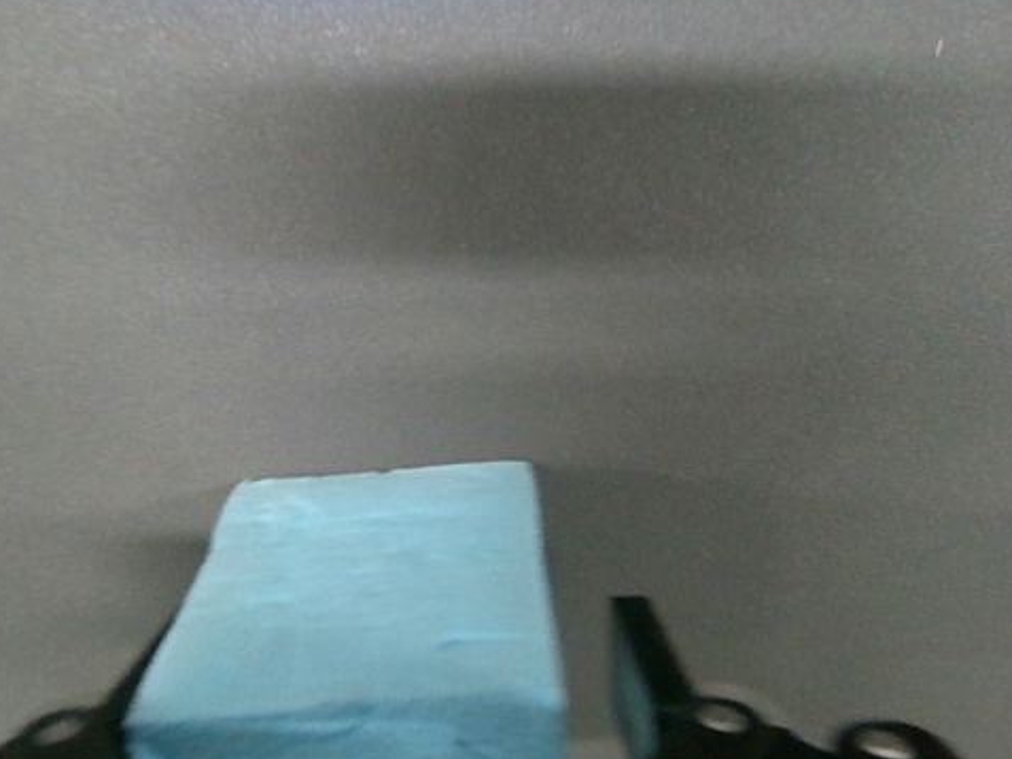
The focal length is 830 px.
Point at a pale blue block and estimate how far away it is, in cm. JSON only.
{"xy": [349, 694], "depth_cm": 10.5}
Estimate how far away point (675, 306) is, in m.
0.147
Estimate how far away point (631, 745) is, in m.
0.139
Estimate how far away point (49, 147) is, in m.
0.138
